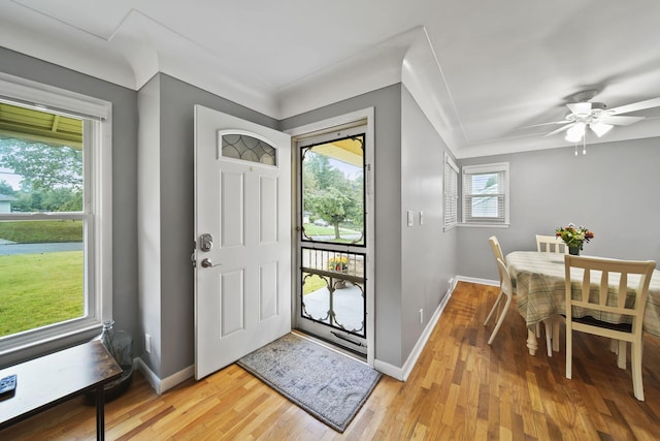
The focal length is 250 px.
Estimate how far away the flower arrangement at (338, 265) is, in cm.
239.5
